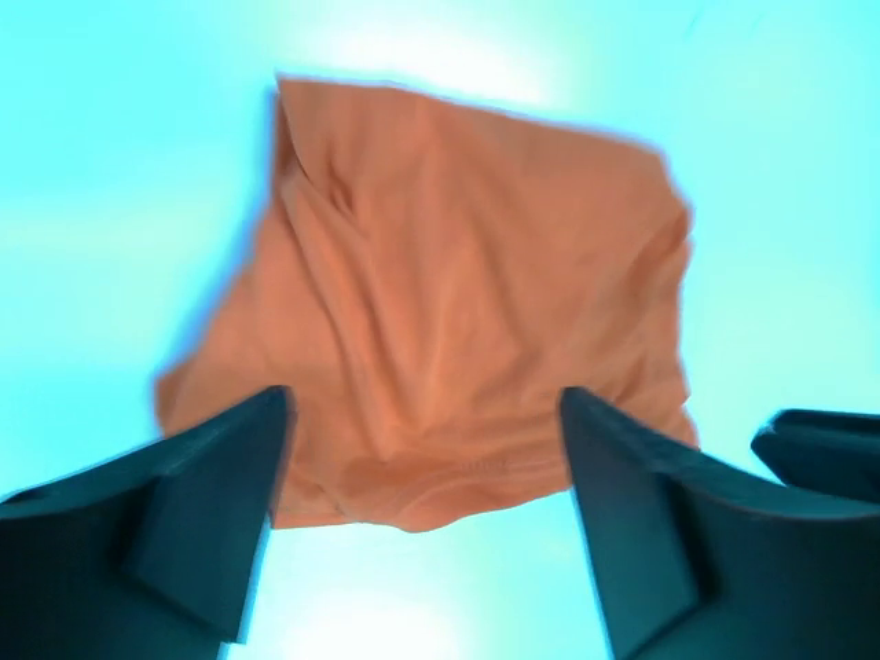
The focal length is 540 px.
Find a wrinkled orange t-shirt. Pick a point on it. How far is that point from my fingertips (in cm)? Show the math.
Where the fingertips would meet: at (422, 396), depth ≈ 14.9 cm
Wrinkled orange t-shirt: at (457, 264), depth ≈ 25.8 cm
Ahead = object depth - fingertip depth = 25.8 - 14.9 = 10.9 cm
Right of the fingertips ≈ 1.2 cm
Down from the fingertips ≈ -5.1 cm
Distance = sqrt(ahead^2 + right^2 + down^2) = sqrt(10.9^2 + 1.2^2 + (-5.1)^2) = 12.1 cm
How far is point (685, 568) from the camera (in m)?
0.07
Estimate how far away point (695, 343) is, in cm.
34.9
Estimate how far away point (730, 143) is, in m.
0.31
